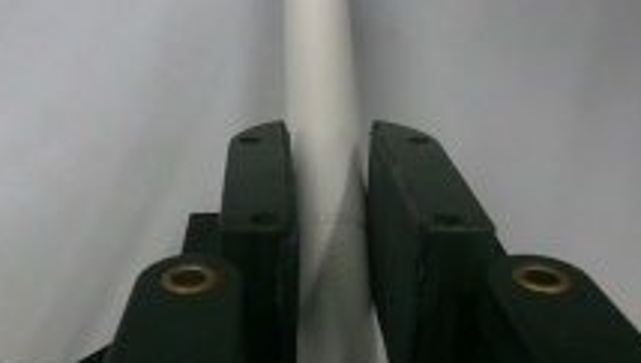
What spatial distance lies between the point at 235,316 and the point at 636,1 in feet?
0.466

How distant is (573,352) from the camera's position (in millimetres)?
63

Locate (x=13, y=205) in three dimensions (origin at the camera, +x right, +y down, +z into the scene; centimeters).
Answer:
(-6.6, 0.5, 13.7)

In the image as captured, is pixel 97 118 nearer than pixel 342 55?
No

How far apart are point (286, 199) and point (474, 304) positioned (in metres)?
0.027

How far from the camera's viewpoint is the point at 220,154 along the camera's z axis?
0.144 m

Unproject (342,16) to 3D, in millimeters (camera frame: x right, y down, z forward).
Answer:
(4, -28, 113)

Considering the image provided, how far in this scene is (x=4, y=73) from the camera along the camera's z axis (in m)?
0.151

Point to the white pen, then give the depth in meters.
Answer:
(319, 76), 0.104 meters

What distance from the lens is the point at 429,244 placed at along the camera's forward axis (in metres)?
0.077

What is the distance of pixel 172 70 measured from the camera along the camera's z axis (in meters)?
0.153

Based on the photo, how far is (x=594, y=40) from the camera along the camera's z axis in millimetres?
159

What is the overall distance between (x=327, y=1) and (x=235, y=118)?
0.143 ft

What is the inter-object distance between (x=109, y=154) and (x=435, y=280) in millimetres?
90

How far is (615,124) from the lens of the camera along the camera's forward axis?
14.9 centimetres

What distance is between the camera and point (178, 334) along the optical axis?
0.210 ft

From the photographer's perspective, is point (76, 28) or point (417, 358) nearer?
point (417, 358)

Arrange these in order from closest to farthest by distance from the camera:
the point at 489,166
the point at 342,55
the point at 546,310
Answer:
the point at 546,310, the point at 342,55, the point at 489,166
